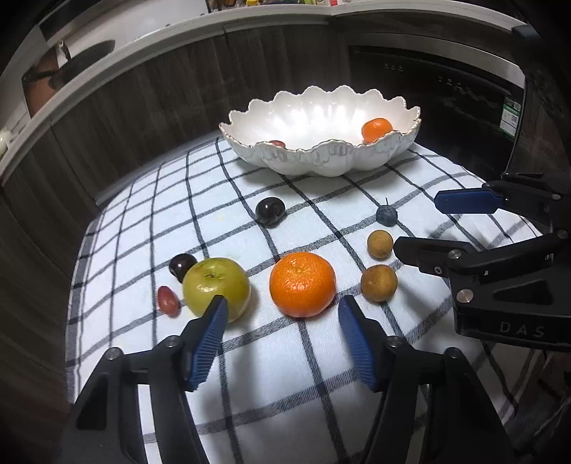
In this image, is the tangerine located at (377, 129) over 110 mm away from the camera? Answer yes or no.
yes

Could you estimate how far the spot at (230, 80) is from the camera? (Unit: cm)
51.3 cm

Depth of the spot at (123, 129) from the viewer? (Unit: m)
0.453 m

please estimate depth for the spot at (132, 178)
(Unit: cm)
56.8 cm

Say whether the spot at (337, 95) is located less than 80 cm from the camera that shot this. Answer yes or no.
yes

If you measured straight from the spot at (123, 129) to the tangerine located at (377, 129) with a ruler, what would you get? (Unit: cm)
65.8 cm

